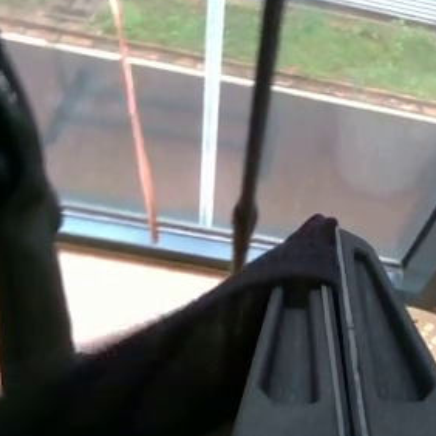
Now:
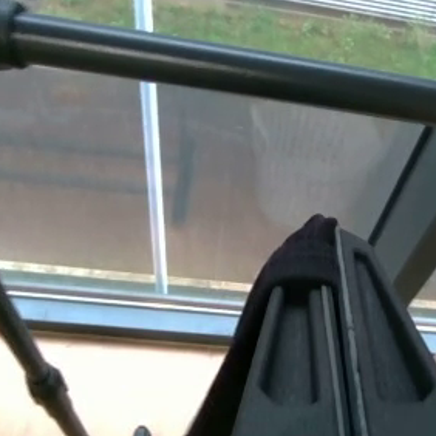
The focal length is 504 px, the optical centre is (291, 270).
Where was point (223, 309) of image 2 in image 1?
hidden
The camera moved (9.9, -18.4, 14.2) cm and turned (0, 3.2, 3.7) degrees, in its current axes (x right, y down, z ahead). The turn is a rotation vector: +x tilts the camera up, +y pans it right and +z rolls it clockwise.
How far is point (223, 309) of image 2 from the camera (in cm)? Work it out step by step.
In image 1: hidden, so can't triangulate
Depth ≈ 127.9 cm
